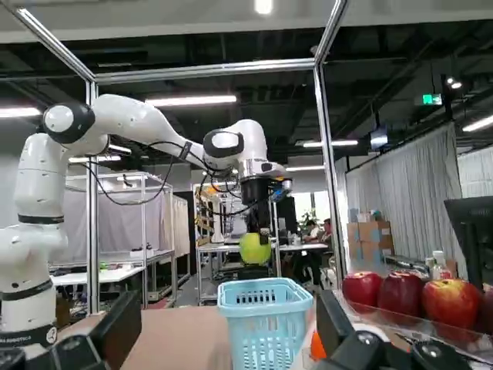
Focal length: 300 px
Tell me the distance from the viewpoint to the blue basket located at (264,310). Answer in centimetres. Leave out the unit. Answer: 64.5
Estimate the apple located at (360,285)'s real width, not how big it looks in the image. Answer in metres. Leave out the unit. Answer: 0.065
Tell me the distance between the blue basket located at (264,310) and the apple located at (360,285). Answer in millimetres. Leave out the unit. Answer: 217
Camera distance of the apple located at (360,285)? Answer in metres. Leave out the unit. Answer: 0.539
